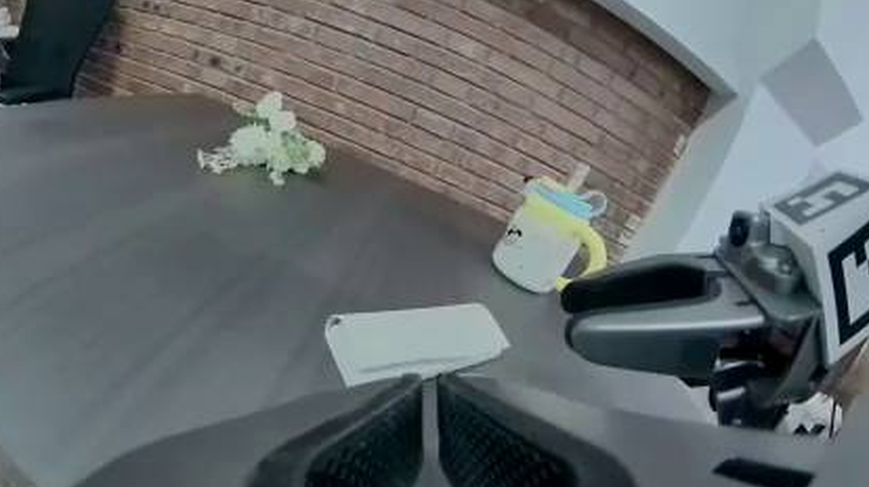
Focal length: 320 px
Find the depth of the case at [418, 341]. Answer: 0.241 metres
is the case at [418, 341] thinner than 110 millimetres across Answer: Yes
